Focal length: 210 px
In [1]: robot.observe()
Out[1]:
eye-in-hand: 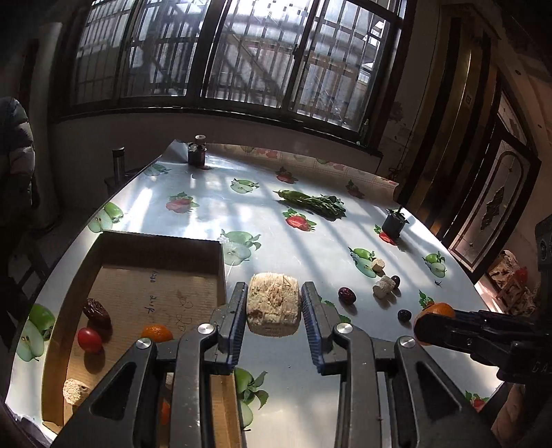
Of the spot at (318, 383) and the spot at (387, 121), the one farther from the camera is the spot at (387, 121).
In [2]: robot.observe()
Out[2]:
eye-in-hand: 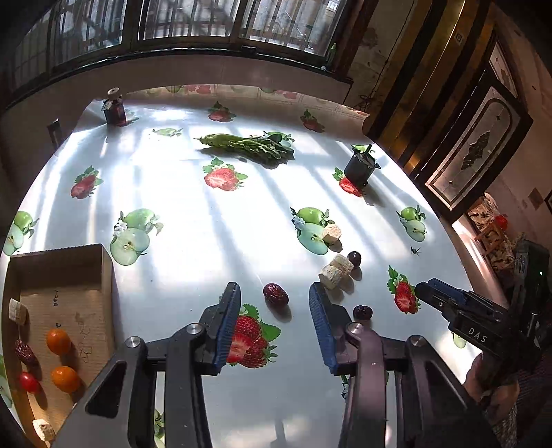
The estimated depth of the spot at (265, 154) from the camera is 38 cm.
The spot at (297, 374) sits 19 cm from the camera.
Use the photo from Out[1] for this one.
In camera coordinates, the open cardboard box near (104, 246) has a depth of 25 cm.
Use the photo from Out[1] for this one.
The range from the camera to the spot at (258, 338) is 24 cm.
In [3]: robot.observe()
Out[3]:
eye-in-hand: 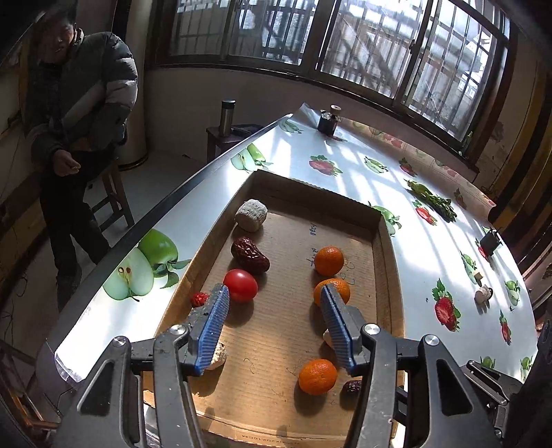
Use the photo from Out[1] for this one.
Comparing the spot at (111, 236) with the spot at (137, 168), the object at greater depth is the spot at (137, 168).
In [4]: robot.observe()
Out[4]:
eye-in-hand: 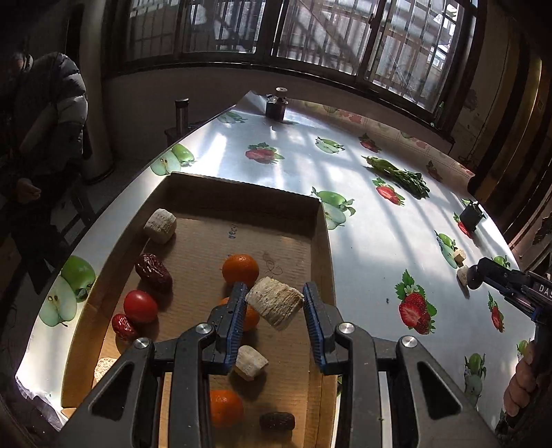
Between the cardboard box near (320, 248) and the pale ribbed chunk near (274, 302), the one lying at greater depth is the cardboard box.
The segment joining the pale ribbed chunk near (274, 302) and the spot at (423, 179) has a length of 62 cm.
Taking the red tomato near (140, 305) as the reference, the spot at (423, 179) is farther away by 35 cm.
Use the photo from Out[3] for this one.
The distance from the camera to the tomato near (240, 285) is 18 cm.
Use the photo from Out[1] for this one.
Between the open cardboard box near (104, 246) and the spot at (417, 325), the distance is 39 cm.
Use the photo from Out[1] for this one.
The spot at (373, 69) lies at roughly 107 cm from the camera.
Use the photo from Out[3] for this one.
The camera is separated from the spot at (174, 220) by 22 cm.
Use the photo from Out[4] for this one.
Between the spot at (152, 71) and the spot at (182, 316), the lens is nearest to the spot at (182, 316).
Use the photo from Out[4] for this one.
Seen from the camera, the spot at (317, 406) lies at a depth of 12 cm.
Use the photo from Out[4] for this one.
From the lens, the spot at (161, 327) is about 15 cm away.
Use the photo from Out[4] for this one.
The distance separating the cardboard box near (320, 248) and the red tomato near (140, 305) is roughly 18 cm.
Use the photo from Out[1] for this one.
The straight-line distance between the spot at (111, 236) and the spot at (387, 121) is 164 cm.
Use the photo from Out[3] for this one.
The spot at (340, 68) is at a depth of 102 cm.
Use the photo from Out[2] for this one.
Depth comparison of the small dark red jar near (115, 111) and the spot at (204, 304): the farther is the small dark red jar near (115, 111).
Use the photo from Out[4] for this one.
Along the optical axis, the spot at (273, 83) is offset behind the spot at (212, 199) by 75 cm.
